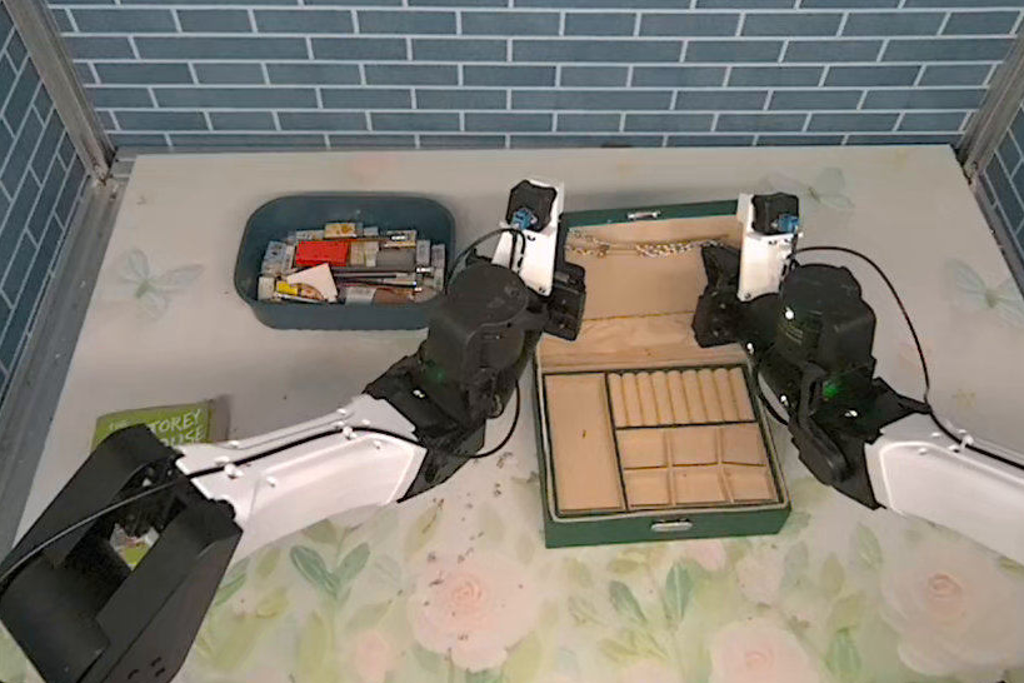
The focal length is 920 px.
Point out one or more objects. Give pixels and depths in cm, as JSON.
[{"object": "blue plastic tray", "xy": [336, 260], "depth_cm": 109.2}, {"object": "red box in tray", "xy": [308, 252], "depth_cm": 111.0}]
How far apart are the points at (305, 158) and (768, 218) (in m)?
0.681
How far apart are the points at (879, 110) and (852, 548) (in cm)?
59.6
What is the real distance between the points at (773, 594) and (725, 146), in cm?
61.7
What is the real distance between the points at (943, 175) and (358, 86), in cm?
78.5
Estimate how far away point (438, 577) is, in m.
0.874
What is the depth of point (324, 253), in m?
1.087
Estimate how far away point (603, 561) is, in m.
0.881
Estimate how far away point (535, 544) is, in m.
0.904
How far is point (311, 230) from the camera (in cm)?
111.6
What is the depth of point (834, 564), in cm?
88.9
